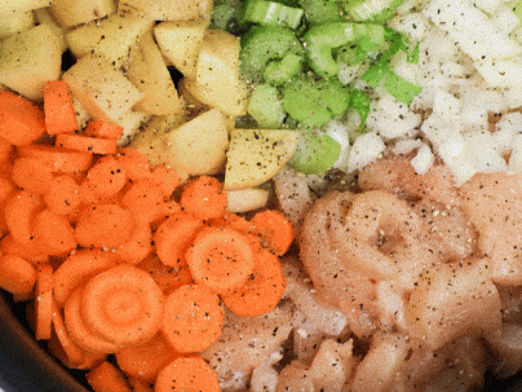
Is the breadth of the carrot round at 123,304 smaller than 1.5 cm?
no
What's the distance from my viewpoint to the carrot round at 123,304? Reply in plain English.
Its depth is about 45.4 cm.
